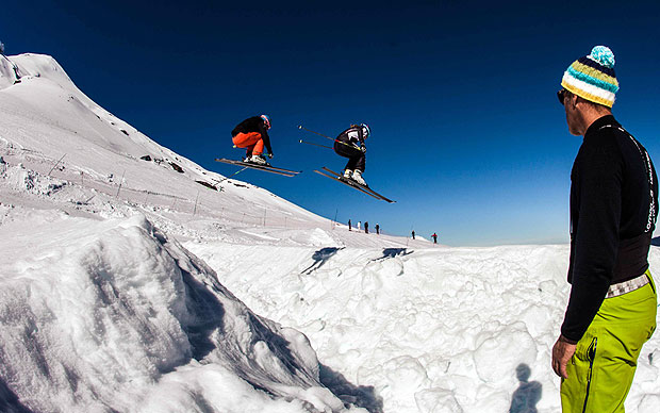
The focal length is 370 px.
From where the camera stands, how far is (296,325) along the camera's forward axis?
22.3 ft

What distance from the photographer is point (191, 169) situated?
2495 inches

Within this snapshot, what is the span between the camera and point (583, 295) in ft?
5.35

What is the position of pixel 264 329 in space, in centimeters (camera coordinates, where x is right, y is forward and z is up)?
(-78, 441, -147)

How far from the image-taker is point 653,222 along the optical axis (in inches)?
72.5

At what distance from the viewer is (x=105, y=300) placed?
2412mm

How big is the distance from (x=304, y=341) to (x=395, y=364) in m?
1.32

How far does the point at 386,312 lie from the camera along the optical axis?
634 centimetres

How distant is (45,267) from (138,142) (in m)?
74.7

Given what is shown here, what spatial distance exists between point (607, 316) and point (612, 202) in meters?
0.61

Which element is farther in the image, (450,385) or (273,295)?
(273,295)

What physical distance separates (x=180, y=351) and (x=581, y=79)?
304 centimetres

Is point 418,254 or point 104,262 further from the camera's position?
point 418,254

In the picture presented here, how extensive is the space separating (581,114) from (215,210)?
28422 mm

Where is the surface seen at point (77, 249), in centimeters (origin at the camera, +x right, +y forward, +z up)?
(-174, 254, -30)

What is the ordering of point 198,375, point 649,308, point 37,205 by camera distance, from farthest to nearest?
1. point 37,205
2. point 198,375
3. point 649,308

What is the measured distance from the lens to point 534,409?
420 cm

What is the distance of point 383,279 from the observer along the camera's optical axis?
6887 mm

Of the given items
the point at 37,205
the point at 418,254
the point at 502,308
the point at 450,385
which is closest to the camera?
the point at 450,385

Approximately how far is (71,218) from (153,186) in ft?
91.5

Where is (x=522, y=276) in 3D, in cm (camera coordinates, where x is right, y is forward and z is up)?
(327, 627, -118)

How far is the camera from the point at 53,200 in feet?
47.7

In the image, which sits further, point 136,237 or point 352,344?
point 352,344
